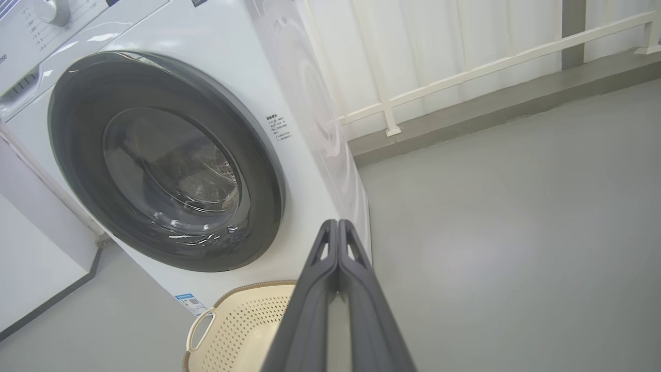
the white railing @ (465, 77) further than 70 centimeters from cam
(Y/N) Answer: Y
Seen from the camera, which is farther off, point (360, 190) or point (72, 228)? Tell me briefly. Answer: It would be point (72, 228).
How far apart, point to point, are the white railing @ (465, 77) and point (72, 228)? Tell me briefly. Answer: Close to 254.8 centimeters.
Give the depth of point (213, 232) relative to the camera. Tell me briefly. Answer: 59.9 centimeters, roughly.
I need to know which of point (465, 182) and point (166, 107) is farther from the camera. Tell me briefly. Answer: point (465, 182)
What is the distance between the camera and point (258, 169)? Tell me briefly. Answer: Close to 46.6 centimeters.
